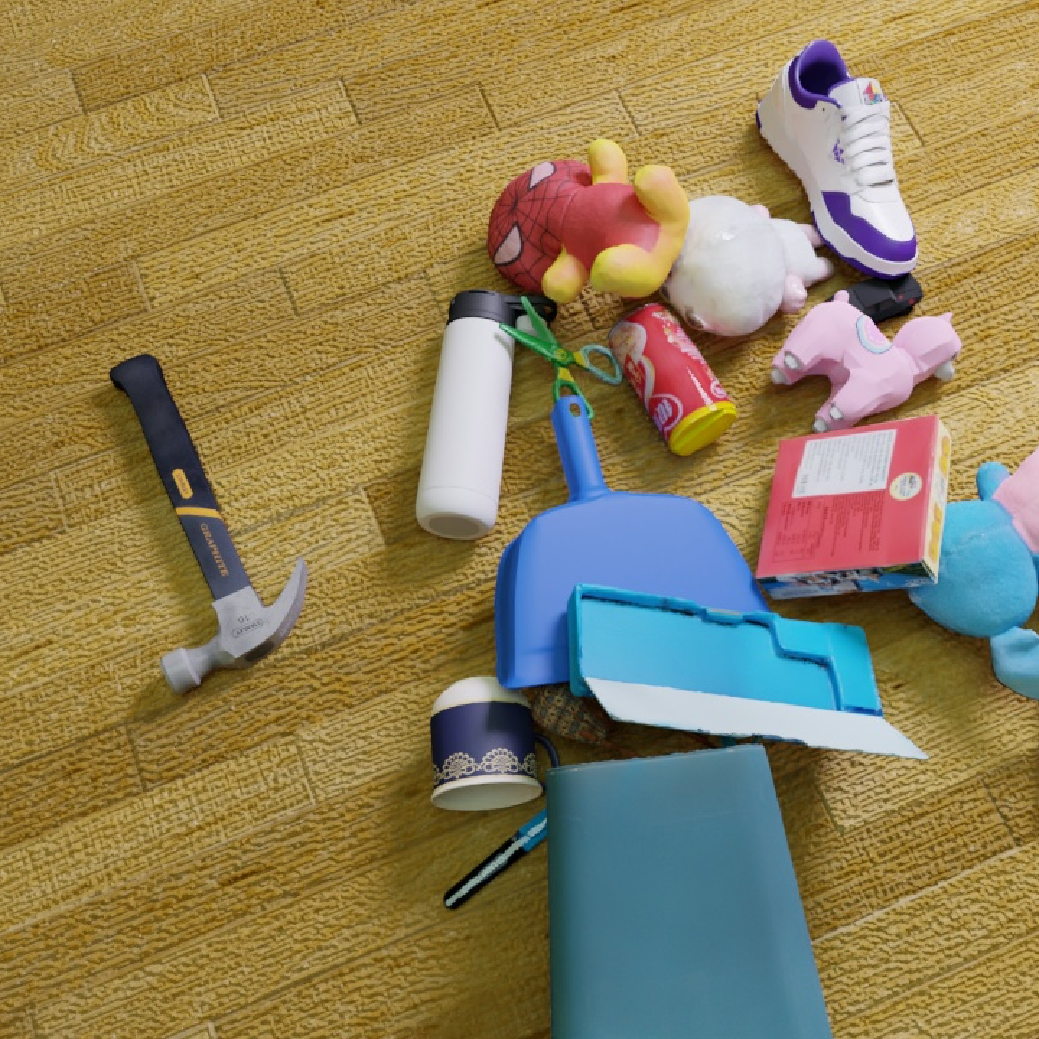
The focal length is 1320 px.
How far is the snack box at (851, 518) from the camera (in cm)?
108.5
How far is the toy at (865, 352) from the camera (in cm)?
116.7
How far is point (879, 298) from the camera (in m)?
1.194
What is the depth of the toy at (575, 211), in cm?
117.4
